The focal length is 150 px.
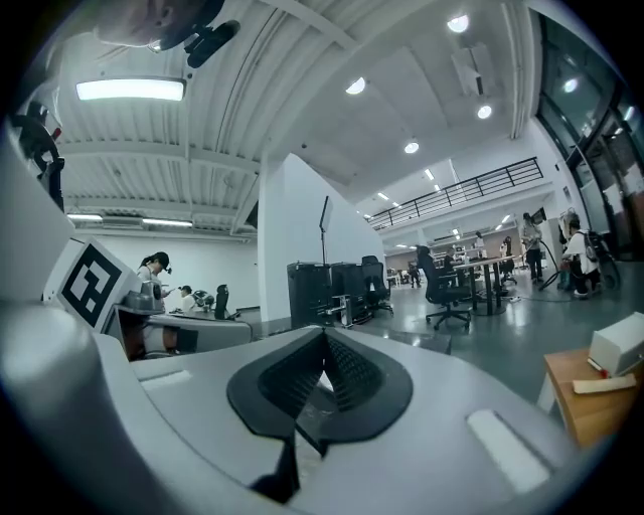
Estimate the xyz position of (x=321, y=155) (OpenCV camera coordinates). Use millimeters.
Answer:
(-77, -3941, 5379)

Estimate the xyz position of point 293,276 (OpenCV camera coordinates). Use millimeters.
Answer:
(-363, 255, 1797)

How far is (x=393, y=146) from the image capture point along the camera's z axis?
15.971ft

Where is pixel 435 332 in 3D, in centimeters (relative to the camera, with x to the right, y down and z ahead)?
(134.8, 93.7, 147.2)

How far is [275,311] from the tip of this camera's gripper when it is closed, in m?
1.407

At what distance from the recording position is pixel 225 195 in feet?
8.517

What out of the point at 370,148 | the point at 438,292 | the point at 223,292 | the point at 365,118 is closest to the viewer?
the point at 438,292

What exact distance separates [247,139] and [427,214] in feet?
19.749

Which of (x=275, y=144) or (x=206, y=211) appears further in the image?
(x=206, y=211)

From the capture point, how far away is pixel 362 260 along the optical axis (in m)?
2.813

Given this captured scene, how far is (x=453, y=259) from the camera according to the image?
3477 millimetres

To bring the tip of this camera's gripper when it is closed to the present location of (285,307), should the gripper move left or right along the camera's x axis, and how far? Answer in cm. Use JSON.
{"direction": "left", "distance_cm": 36.9}

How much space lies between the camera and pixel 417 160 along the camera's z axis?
524.2 cm

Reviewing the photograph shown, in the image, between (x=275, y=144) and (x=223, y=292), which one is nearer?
(x=275, y=144)

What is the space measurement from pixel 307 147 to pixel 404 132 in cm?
356.5

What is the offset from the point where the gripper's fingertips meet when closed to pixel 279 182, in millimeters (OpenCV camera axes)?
(-509, -900, 1533)

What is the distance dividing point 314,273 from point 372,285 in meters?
1.365

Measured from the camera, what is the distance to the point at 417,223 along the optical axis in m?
5.370

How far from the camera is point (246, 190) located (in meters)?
2.499

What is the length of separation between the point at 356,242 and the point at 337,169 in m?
4.425

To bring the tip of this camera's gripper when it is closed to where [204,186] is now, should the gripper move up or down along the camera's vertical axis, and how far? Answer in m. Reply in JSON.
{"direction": "up", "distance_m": 1.282}

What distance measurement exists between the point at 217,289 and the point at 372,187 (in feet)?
24.362

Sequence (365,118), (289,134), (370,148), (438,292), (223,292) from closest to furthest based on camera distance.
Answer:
(289,134)
(438,292)
(223,292)
(365,118)
(370,148)

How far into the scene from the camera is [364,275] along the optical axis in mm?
2724

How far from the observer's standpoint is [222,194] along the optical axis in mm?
2540

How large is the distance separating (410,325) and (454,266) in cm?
267.2
